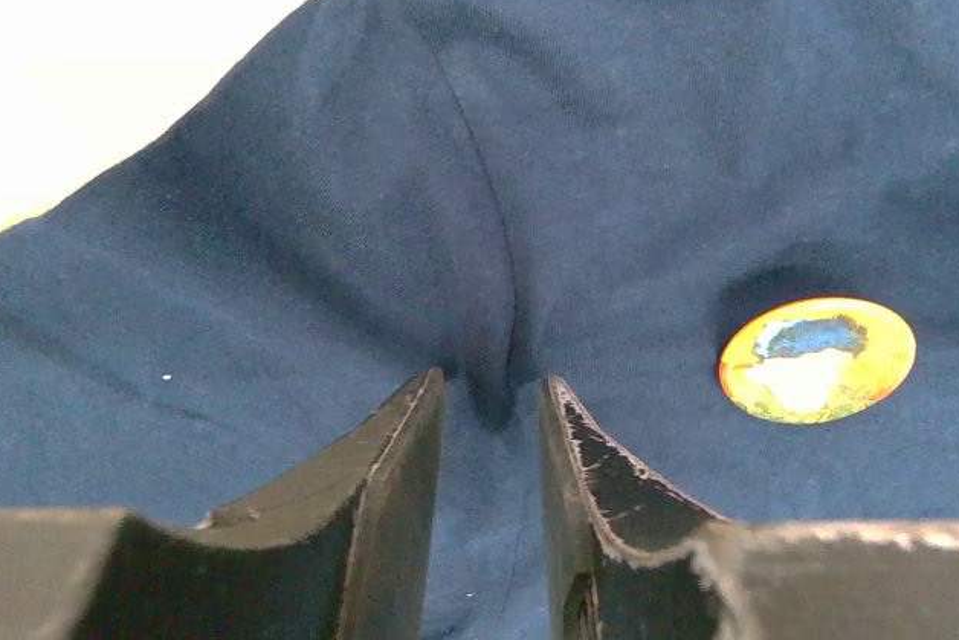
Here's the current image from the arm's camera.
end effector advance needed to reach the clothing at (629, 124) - 38 mm
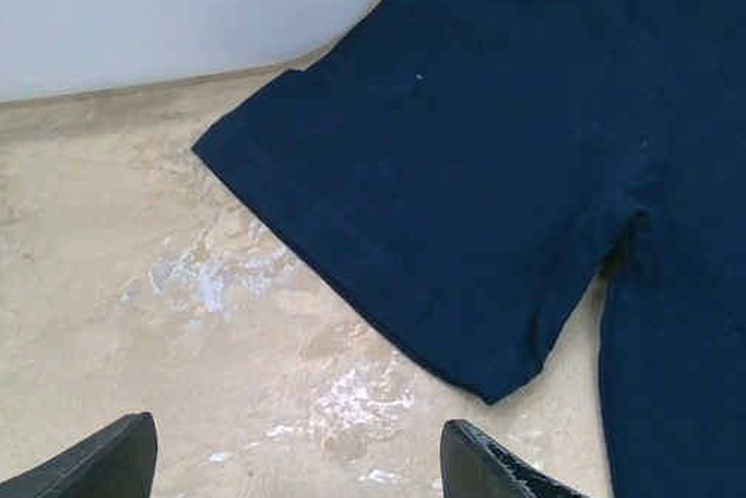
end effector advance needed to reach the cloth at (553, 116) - 148 mm
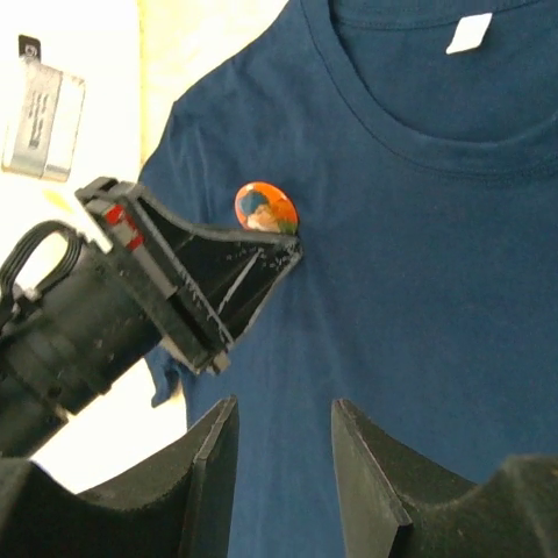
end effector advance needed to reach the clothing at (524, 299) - 71 mm
